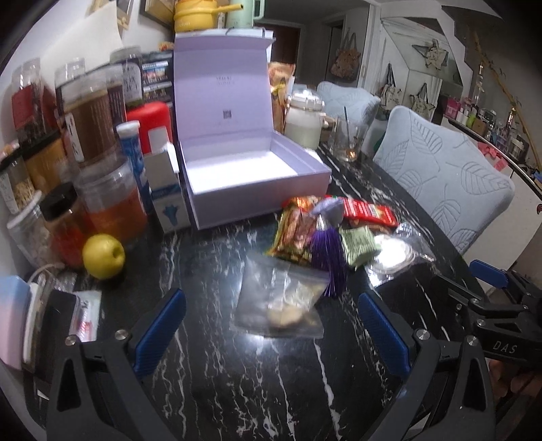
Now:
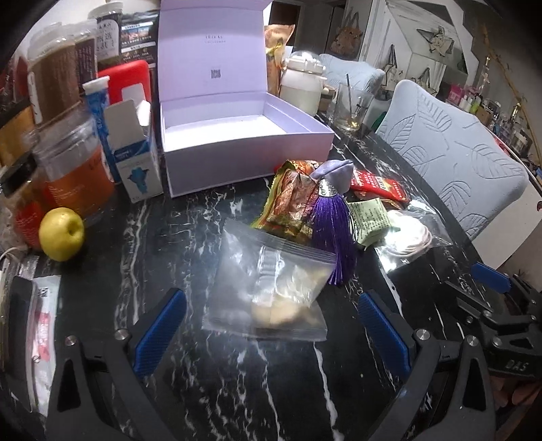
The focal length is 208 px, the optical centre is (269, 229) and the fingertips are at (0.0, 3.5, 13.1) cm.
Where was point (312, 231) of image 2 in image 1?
[311, 256]
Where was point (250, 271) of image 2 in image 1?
[265, 287]
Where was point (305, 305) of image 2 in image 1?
[305, 310]
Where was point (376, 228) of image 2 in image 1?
[364, 251]
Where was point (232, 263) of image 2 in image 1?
[252, 281]
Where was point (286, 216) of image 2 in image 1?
[291, 245]
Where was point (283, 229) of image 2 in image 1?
[289, 256]
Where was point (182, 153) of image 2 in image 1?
[207, 194]
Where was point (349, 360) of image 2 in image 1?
[342, 354]
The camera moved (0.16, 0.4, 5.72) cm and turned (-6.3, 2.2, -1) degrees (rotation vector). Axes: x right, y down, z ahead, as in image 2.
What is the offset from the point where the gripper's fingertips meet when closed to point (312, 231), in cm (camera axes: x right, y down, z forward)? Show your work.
Same point in image 1: (311, 256)
Lens distortion: too large to triangulate
Depth by eye ≈ 17.0 cm
Right of the camera = (x − centre x) × depth / focal length = (312 − 269) × 17.0 / 208 = 3.5 cm
Down from the camera = (y − centre y) × depth / focal length = (231 − 229) × 17.0 / 208 = 0.2 cm
Offset = (right, down, depth) − fingertips = (3.5, 0.2, 17.0) − (0.0, 3.5, 13.1) = (3.5, -3.3, 3.9) cm
Between the fingers? no
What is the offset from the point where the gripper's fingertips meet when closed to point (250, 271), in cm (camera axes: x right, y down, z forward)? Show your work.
Same point in image 1: (265, 287)
Lens distortion: small
Corrected for the turn = (265, 287) rotated by (6.3, -2.2, 1) degrees = (256, 263)
Parallax in y = 263 − 271 = -8 px, too small to triangulate
Depth by eye ≈ 13.3 cm
Right of the camera = (x − centre x) × depth / focal length = (250 − 269) × 13.3 / 208 = -1.2 cm
Down from the camera = (y − centre y) × depth / focal length = (271 − 229) × 13.3 / 208 = 2.7 cm
Offset = (right, down, depth) − fingertips = (-1.2, 2.7, 13.3) − (0.0, 3.5, 13.1) = (-1.2, -0.8, 0.2) cm
Between the fingers? yes
